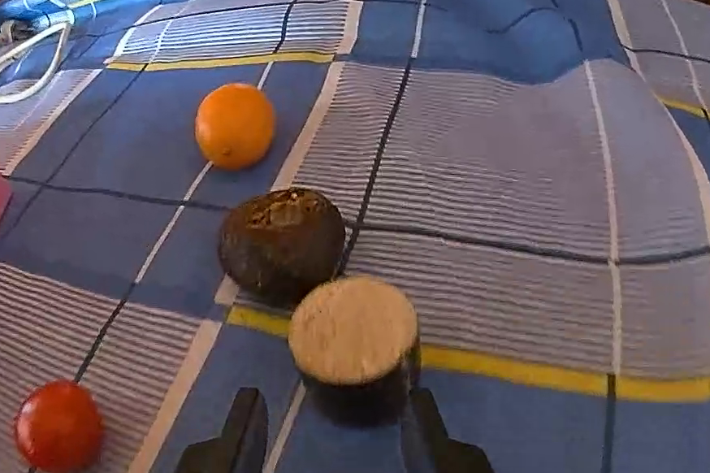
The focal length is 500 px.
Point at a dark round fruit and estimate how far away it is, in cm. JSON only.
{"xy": [283, 241], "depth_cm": 16.1}
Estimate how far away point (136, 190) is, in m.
0.221
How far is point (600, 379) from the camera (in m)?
0.134
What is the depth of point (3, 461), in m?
0.141
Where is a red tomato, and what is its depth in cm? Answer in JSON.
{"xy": [57, 425], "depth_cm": 12.9}
